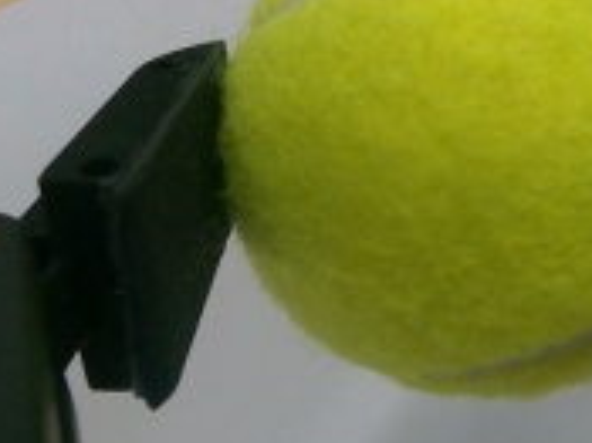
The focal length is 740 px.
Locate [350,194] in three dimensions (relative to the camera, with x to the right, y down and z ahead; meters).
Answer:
(0.007, -0.003, 0.086)

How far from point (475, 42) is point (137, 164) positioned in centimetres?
3.8

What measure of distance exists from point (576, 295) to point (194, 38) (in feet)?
0.80

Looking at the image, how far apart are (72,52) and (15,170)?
0.06 meters

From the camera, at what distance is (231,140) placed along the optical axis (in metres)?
0.10

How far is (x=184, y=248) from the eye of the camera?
0.09m

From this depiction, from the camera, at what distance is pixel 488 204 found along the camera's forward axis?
0.08 meters

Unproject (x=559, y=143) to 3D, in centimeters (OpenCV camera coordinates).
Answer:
(2.9, -0.8, 7.6)

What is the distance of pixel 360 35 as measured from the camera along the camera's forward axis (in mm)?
83

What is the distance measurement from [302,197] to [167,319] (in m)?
0.02

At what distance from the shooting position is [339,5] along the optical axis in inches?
3.33

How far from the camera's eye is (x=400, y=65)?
0.263 feet

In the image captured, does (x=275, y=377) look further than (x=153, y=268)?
Yes

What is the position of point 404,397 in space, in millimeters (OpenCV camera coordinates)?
(32, 52, 219)

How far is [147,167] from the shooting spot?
3.21 inches

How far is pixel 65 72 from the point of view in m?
0.29

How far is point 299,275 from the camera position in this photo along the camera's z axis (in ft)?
0.32

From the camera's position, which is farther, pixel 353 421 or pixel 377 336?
pixel 353 421

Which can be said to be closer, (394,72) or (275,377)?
(394,72)

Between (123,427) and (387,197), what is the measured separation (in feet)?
0.51
